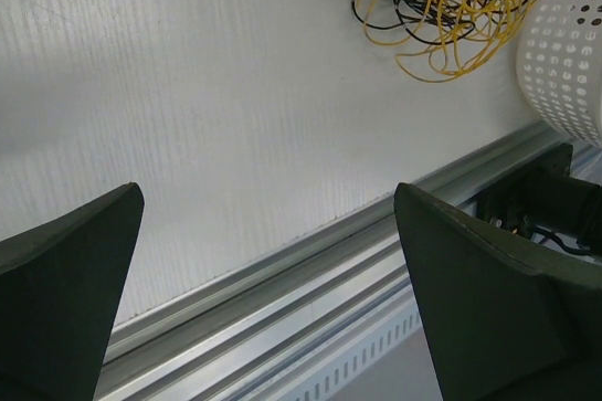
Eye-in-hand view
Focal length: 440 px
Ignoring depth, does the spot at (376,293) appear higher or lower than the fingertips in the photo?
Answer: Lower
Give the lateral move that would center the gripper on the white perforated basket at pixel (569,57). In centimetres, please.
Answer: 27.0 cm right
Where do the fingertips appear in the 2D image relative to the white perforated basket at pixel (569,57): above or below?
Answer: Below
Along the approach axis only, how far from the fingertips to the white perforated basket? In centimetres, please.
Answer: Roughly 20.5 cm
